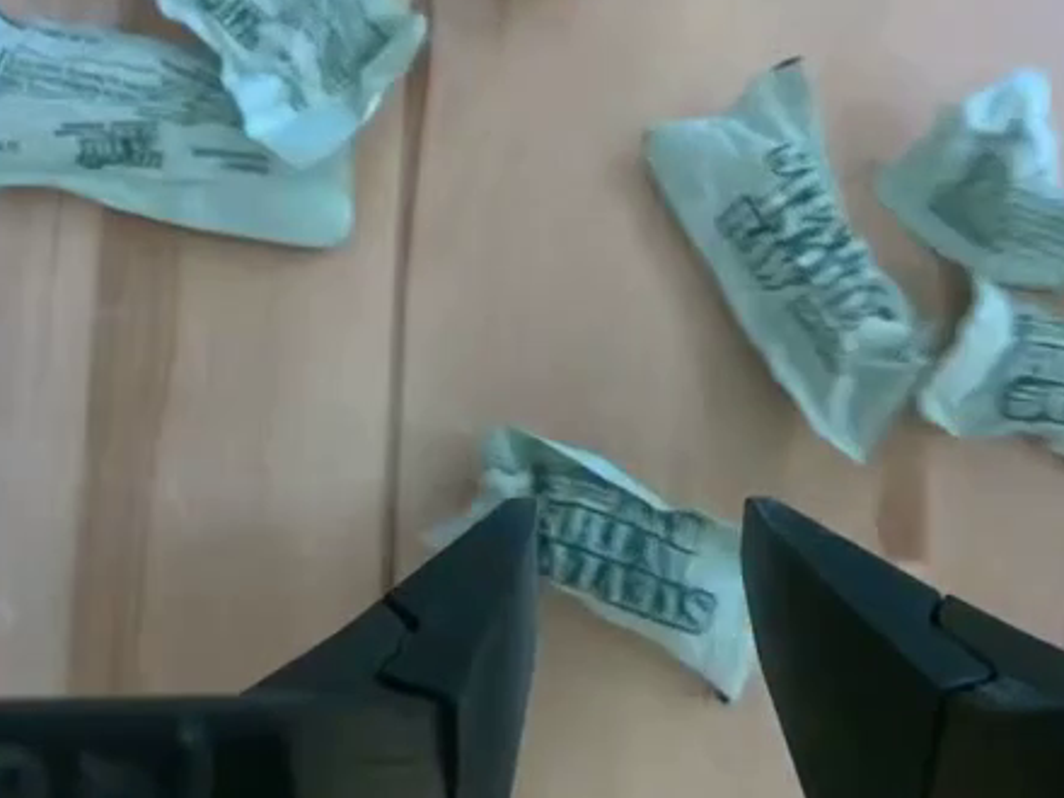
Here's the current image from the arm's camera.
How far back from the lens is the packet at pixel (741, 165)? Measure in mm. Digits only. 122
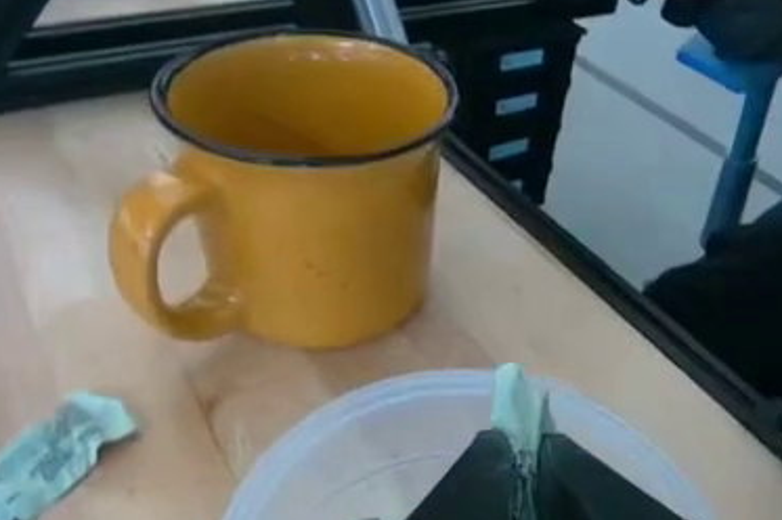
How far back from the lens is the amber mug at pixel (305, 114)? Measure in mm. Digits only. 289
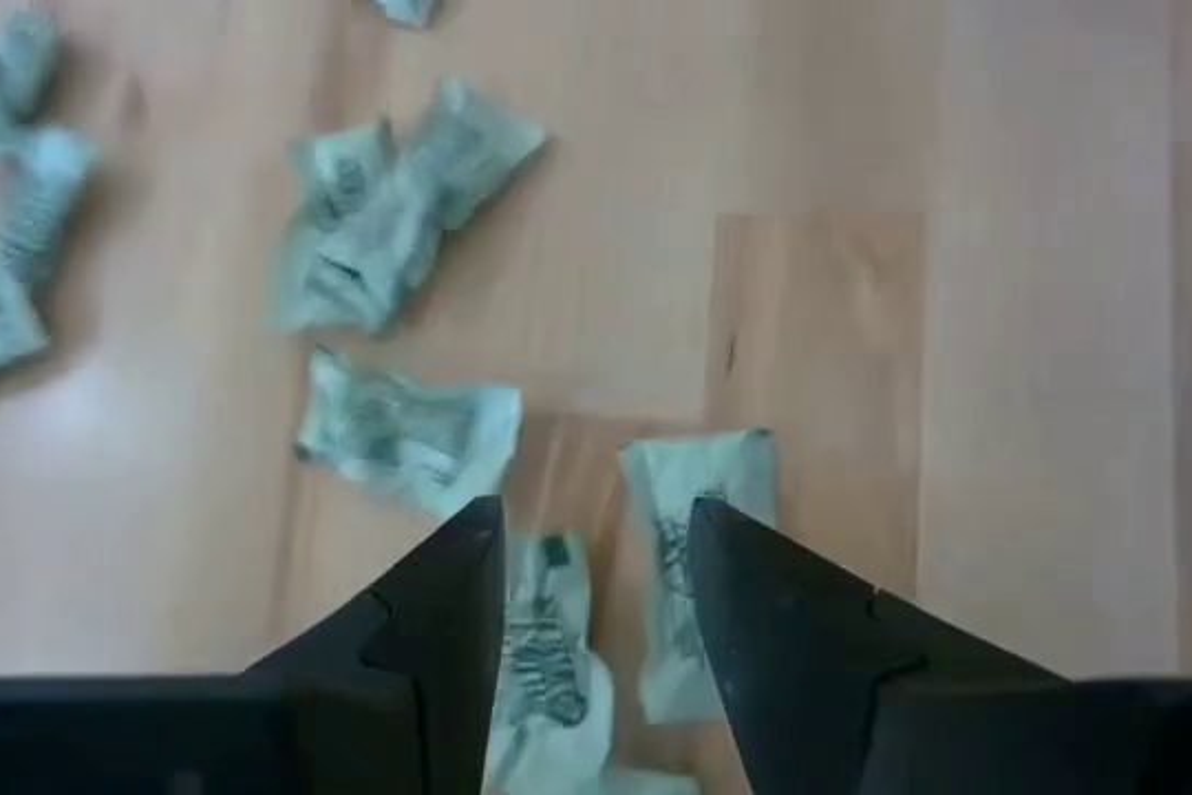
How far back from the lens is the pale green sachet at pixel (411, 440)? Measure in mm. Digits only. 167
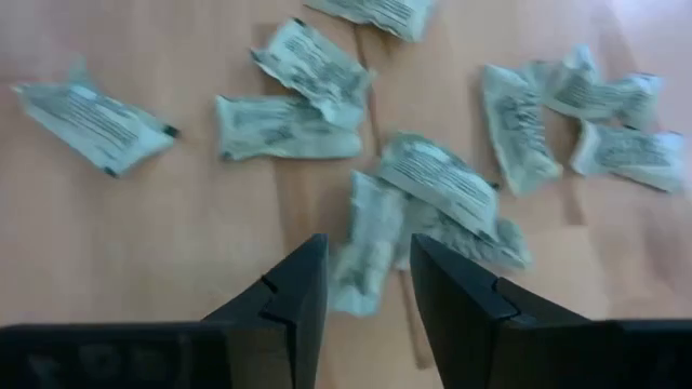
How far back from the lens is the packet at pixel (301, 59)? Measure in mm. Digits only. 148
